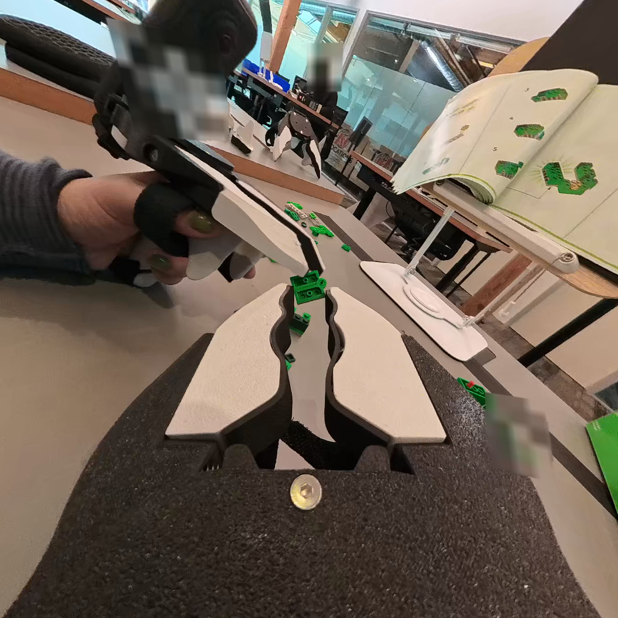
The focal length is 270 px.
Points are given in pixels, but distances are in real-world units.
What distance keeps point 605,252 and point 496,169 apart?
148 mm

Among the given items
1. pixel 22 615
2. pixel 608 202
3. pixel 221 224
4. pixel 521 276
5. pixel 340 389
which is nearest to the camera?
pixel 22 615

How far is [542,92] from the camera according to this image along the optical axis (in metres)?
0.324

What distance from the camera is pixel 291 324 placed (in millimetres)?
245

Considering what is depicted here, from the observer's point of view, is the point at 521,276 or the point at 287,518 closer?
the point at 287,518

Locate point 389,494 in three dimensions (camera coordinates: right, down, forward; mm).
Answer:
(15, 34, 49)

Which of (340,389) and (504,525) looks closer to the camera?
(504,525)

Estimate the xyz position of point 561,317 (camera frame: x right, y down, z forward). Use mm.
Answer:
(2733, 90, 2883)

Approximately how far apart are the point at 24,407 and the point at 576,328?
5.324 feet

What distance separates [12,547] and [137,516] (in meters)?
0.102

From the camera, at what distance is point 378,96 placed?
14.602ft

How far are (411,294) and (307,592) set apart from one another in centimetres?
45.0

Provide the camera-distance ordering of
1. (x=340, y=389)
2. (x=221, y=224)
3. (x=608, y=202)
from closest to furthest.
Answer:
(x=340, y=389), (x=221, y=224), (x=608, y=202)

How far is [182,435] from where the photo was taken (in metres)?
0.062

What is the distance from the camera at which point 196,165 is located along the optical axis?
127 millimetres

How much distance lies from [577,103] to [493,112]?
0.088 metres

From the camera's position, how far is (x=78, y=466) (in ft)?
0.384

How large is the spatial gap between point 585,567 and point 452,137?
48.5 cm

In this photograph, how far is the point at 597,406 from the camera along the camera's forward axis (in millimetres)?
2573

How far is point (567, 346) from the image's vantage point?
2859 mm

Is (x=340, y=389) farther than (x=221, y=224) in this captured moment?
No

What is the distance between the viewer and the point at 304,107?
2738 mm

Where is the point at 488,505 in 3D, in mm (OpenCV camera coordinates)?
(34, 38, 51)
